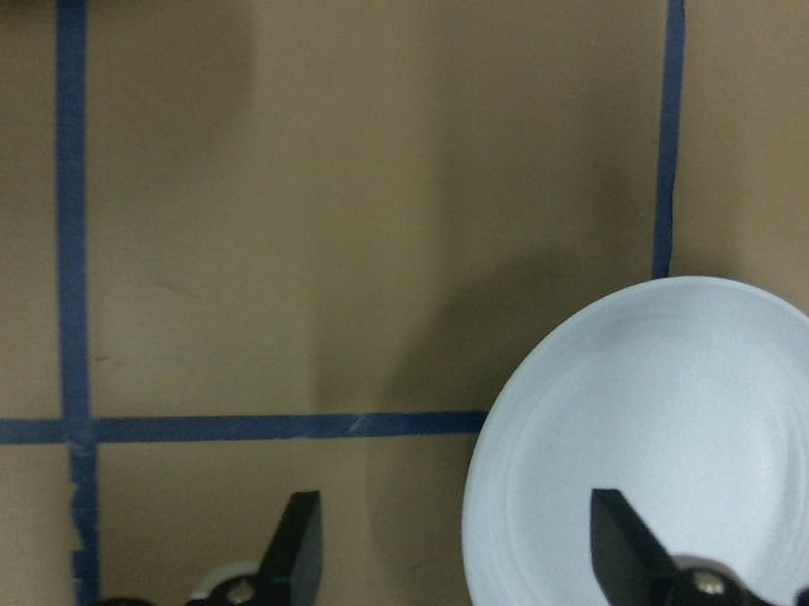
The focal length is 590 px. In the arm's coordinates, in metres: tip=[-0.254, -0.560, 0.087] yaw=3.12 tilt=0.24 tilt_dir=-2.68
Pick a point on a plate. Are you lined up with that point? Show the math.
Plate: pixel (657, 429)
Where the gripper would land: (394, 441)
Gap right in the image ≈ 0.124 m
Gap up in the image ≈ -0.002 m
Image right, in the arm's axes = (cos(yaw), sin(yaw)) = (cos(3.12), sin(3.12)) = (-1.000, 0.022)
Image up, in the arm's axes = (-sin(yaw), cos(yaw)) = (-0.022, -1.000)
Move = gap right × image right + gap up × image up = 0.124 × (-1.000, 0.022) + (-0.002) × (-0.022, -1.000) = (-0.124, 0.005) m
New position = tip + move = (-0.254, -0.560) + (-0.124, 0.005) = (-0.378, -0.555) m
Distance to move = √((-0.124)² + 0.005²) = 0.124 m
Lined up (within 0.02 m)? 0.124 ≥ 0.02, so no
